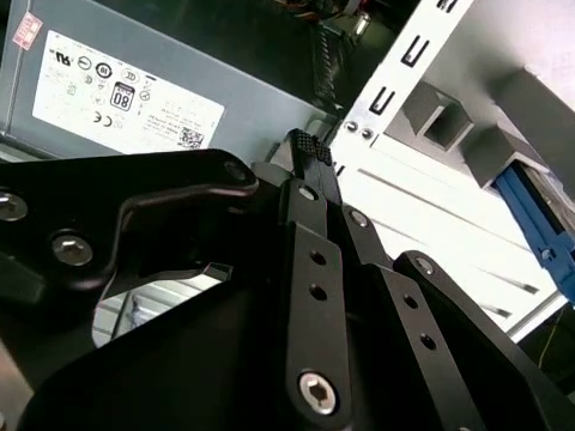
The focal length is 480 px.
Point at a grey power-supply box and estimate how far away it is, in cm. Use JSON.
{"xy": [138, 52], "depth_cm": 19.4}
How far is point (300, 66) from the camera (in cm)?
23.6
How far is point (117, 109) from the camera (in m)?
0.208
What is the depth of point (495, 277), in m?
0.461
